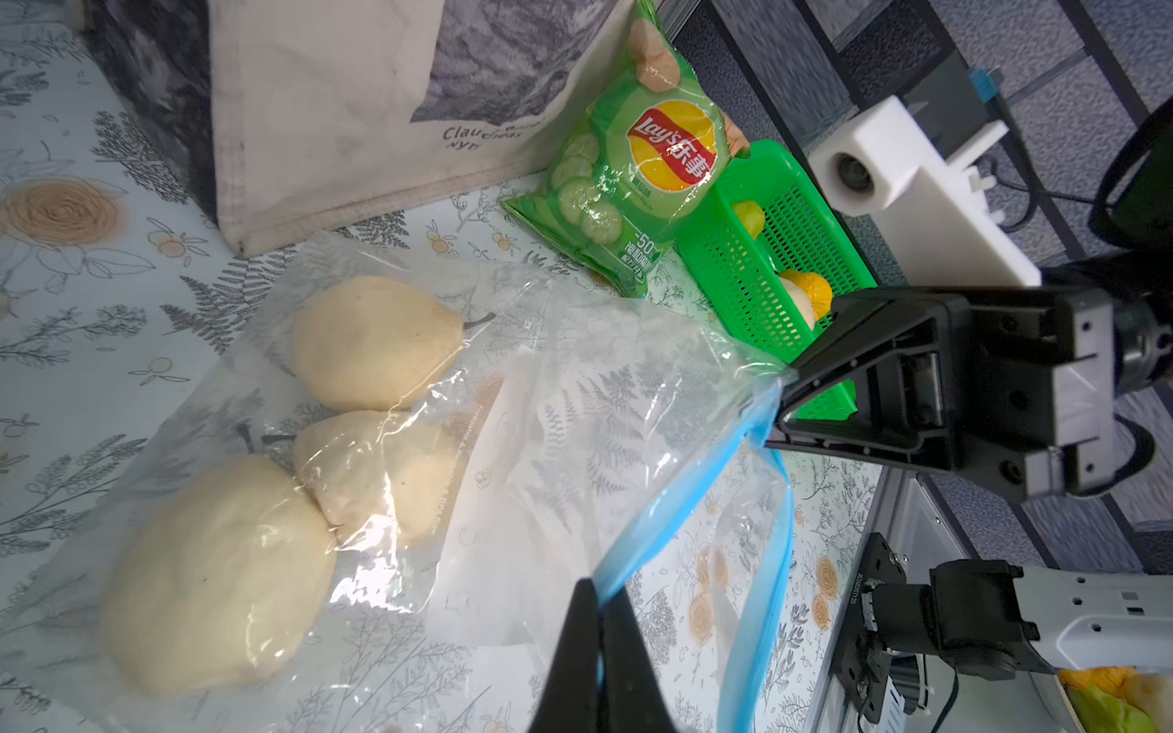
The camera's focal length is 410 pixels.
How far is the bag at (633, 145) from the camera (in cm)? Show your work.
Real size: about 12.8 cm
Endpoints: (584, 112), (704, 194)
Apparent size = sqrt((704 - 584)^2 + (194 - 112)^2) = 145 px
Distance = focal length * real size / apparent size = 410 * 12.8 / 145 = 36.2 cm
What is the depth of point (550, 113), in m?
0.36
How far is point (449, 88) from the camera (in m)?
0.24
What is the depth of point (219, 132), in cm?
19.8
